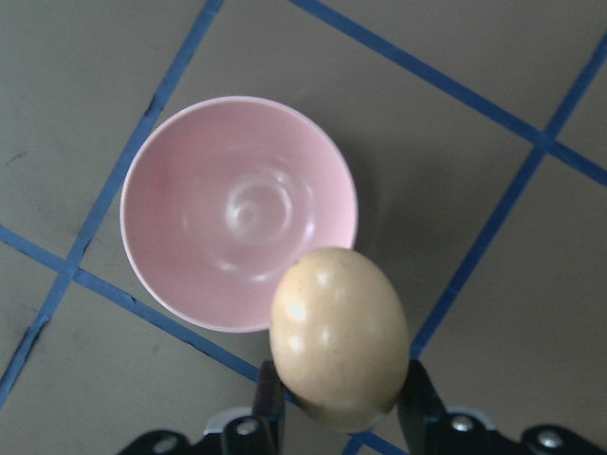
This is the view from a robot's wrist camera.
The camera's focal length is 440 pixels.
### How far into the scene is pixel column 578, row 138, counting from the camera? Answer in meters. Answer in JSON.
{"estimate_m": 0.283}

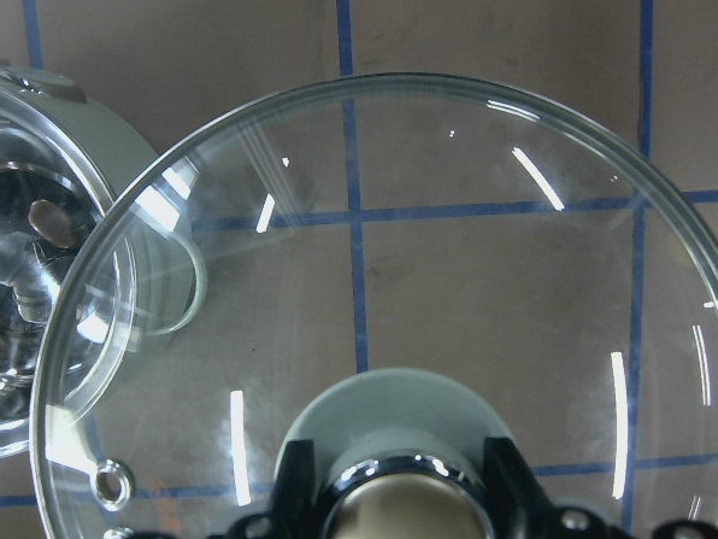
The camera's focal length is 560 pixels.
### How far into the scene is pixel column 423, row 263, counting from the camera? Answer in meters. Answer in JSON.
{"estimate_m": 0.463}

